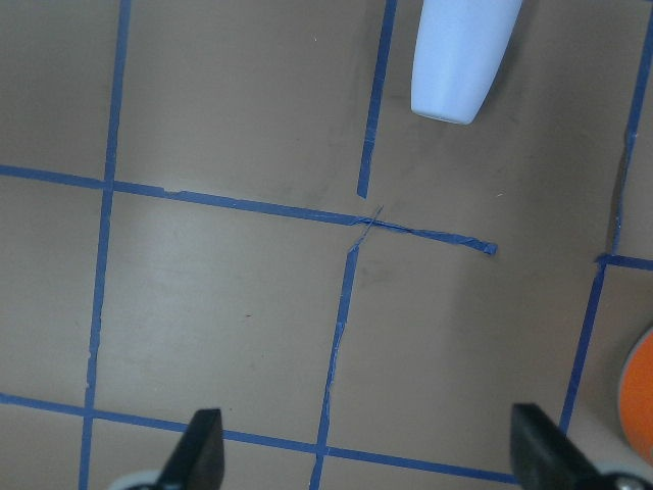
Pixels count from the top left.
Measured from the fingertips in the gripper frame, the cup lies 9.0cm right, 18.2cm up and 23.5cm forward.
